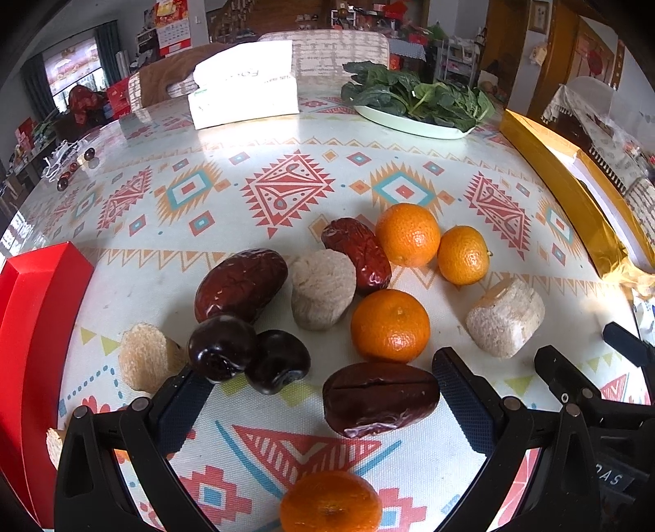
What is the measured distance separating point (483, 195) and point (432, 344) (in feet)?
0.52

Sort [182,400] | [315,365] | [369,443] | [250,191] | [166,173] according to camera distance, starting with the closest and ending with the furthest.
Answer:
1. [182,400]
2. [369,443]
3. [315,365]
4. [250,191]
5. [166,173]

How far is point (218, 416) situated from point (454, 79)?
4.11 m

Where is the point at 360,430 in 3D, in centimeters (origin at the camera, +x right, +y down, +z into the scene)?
(1.2, 5.5, 7.6)

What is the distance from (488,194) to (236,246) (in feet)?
0.72

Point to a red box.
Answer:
[36,302]

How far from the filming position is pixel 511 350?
0.303 feet

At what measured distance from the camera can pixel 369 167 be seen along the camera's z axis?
0.20 metres

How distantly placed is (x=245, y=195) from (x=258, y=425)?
159mm

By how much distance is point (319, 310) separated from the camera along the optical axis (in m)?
0.11

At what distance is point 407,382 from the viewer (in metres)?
0.08

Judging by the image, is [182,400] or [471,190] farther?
[471,190]

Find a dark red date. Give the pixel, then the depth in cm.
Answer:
(378, 397), 7.9 cm

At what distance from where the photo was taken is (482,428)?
60 mm

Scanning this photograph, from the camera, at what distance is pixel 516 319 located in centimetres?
9.0

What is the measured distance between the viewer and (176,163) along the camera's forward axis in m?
0.22

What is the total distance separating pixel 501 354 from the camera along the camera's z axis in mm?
100

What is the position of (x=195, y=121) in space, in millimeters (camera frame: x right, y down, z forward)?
(-171, -202, 251)

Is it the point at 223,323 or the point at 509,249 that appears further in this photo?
the point at 509,249
